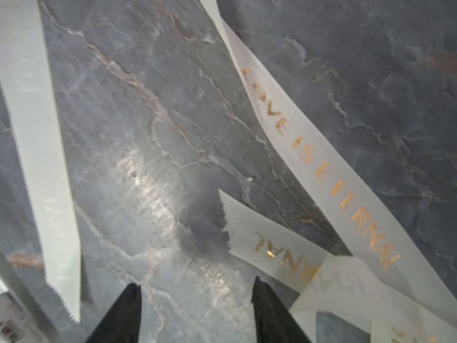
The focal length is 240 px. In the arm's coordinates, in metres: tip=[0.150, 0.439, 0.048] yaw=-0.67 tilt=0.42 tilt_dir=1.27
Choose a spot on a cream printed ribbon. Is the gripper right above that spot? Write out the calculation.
Cream printed ribbon: pixel (389, 262)
Spot straight below the gripper: (204, 254)
Error right in the picture ≈ 0.090 m
Error up in the picture ≈ 0.002 m
Picture right, in the arm's axes = (cos(yaw), sin(yaw)) = (cos(-0.67), sin(-0.67)) = (0.784, -0.621)
Picture up, in the arm's axes = (-sin(yaw), cos(yaw)) = (0.621, 0.784)
Move = error right * picture right + error up * picture up = 0.090 * (0.784, -0.621) + 0.002 * (0.621, 0.784) = (0.072, -0.054) m
New position = tip + move = (0.150, 0.439) + (0.072, -0.054) = (0.222, 0.385) m
Distance to move = sqrt(0.072^2 + (-0.054)^2) = 0.090 m
Lined up (within 0.02 m)? 0.090 >= 0.02, so no
